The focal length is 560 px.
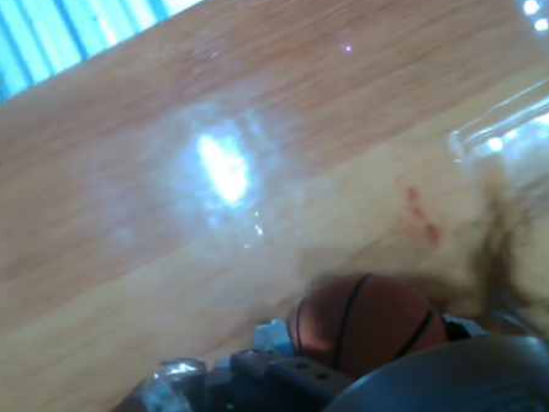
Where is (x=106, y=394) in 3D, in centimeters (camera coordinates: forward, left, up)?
(43.4, 13.1, -14.7)

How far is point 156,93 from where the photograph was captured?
43.8cm

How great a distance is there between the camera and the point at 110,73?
1.435 ft

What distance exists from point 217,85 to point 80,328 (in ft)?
0.717

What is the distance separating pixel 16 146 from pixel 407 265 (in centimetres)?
32.1

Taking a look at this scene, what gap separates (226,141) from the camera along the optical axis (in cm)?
43.9

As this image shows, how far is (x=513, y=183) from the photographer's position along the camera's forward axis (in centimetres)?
44.6

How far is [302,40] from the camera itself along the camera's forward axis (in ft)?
1.451

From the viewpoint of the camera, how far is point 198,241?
43.8cm

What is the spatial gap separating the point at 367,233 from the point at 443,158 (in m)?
0.085

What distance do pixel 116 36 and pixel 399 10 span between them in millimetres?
224

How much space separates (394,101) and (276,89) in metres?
0.093

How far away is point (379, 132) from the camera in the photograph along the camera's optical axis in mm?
443

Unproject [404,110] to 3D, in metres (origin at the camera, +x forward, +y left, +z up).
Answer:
(0.444, -0.102, 0.075)

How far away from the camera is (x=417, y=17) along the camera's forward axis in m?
0.445

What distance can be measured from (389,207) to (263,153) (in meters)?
0.108

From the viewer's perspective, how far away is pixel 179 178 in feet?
1.437

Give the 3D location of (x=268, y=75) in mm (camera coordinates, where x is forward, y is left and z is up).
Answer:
(441, 5, 103)
